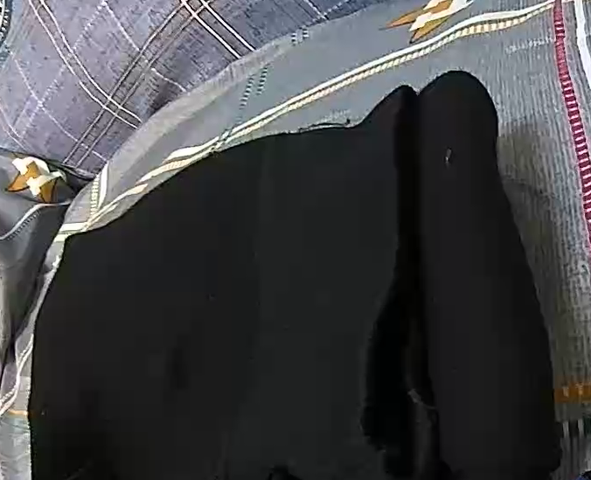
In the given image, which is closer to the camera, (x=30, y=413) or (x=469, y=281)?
(x=469, y=281)

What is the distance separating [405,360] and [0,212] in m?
0.584

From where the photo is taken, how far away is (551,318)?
0.137m

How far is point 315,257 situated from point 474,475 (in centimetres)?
6.6

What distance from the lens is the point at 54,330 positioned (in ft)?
0.713

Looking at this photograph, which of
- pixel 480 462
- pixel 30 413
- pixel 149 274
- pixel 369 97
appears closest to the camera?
pixel 480 462

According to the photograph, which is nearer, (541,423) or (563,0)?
(541,423)

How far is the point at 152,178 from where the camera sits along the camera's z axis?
41.8 centimetres

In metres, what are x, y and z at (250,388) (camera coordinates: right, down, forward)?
(-0.013, 0.040, 0.143)

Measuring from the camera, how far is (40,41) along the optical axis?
510 millimetres

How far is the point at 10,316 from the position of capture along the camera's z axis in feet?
1.587

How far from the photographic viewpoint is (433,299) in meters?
0.115

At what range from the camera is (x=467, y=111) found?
0.138m

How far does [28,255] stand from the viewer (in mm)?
529

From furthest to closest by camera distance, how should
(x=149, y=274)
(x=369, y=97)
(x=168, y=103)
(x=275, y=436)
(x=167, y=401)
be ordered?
(x=168, y=103) → (x=369, y=97) → (x=149, y=274) → (x=167, y=401) → (x=275, y=436)

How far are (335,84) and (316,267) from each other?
0.200 m

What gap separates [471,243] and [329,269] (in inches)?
1.39

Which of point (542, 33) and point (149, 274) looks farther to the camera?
point (542, 33)

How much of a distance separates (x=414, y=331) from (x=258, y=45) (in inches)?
15.61

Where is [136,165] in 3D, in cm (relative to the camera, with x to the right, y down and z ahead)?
(-14.7, -7.1, 48.0)

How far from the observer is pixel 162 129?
48.8 centimetres

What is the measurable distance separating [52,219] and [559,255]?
0.558 metres

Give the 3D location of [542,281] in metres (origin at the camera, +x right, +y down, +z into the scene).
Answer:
(0.072, 0.011, 0.145)
